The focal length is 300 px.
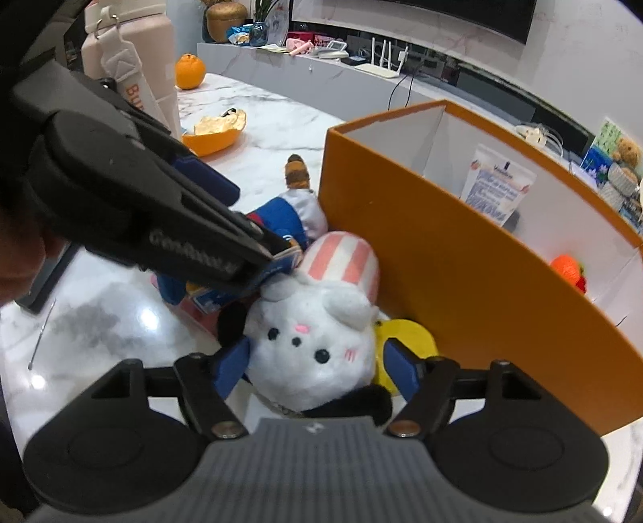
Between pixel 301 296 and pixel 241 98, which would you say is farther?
pixel 241 98

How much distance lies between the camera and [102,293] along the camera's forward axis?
21.2 centimetres

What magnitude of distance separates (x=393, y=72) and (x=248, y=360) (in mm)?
1468

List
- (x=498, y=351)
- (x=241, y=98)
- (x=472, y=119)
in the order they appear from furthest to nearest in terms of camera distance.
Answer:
(x=241, y=98), (x=472, y=119), (x=498, y=351)

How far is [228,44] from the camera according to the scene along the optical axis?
1594 mm

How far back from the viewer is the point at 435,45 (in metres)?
1.04

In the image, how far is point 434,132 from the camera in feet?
1.02

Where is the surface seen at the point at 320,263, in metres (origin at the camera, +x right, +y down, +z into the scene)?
(0.001, -0.004, 0.163)

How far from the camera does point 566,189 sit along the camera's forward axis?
9.11 inches

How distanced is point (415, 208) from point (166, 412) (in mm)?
195

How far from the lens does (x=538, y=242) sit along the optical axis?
289mm

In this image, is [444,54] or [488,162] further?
[444,54]

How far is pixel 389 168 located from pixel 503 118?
4.433ft

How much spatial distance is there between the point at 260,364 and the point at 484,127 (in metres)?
0.32

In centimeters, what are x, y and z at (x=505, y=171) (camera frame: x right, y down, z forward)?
(15.7, -8.2, 20.6)

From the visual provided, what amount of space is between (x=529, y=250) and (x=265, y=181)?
28.1 centimetres

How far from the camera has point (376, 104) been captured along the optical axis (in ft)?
3.94

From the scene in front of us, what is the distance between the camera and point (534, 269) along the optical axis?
0.12 metres

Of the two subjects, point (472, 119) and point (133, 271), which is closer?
point (133, 271)

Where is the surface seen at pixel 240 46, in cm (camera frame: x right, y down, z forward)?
(-51.0, -146.5, 151.4)

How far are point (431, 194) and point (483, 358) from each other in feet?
0.38

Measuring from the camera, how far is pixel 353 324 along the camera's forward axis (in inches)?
5.04

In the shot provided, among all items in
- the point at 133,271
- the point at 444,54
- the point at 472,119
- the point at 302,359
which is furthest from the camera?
the point at 444,54
